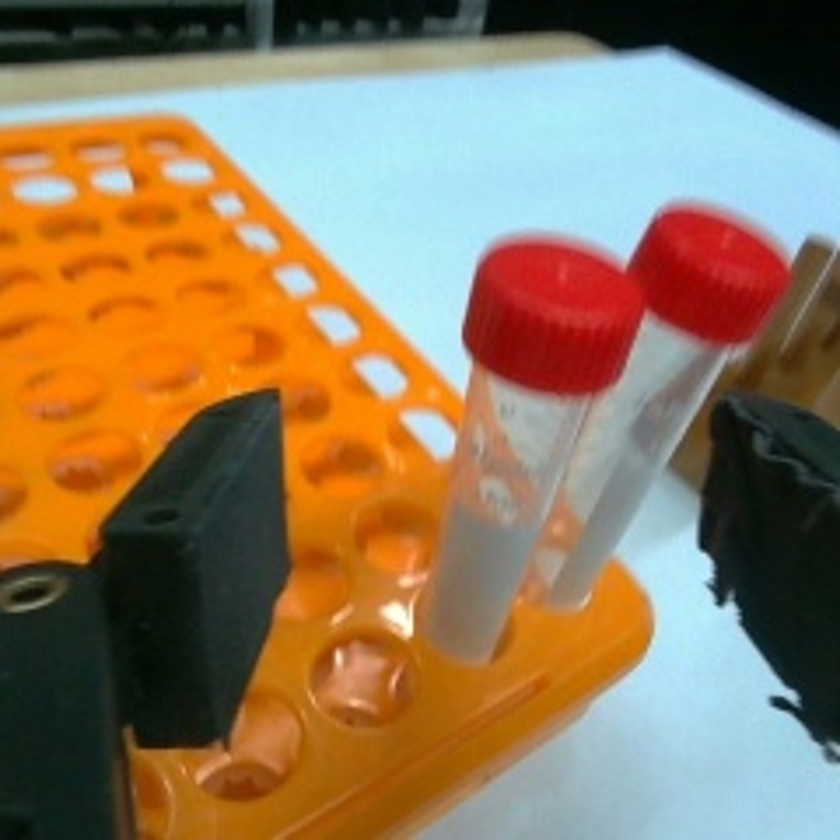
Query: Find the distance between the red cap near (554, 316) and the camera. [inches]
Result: 3.3
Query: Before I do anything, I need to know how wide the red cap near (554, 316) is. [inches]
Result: 0.7
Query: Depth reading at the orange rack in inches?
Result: 7.6
